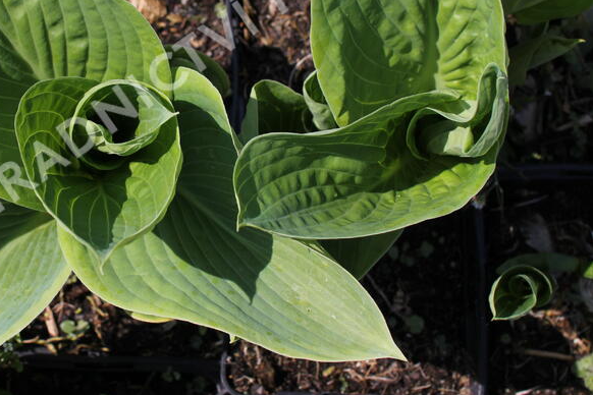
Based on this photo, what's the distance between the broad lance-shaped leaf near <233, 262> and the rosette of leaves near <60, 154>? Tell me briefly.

Straight line: 8.0 centimetres.

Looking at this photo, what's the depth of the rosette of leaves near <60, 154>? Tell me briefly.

I'd estimate 47.6 centimetres.

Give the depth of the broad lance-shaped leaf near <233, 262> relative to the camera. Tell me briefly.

Roughly 46.9 centimetres from the viewpoint.

